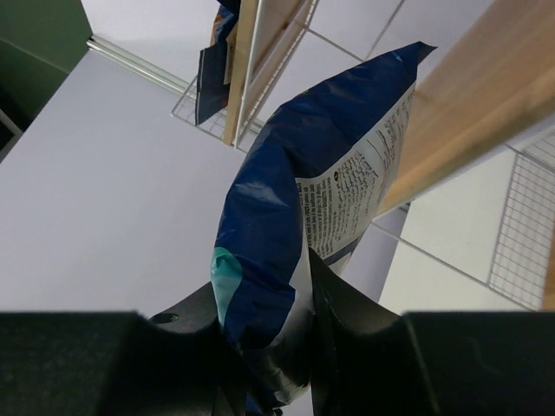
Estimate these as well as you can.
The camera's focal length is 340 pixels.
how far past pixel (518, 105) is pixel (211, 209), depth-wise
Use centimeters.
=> 64.4
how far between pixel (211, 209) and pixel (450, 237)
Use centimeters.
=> 52.8
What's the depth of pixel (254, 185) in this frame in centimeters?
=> 9.2
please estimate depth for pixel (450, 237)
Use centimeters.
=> 64.5
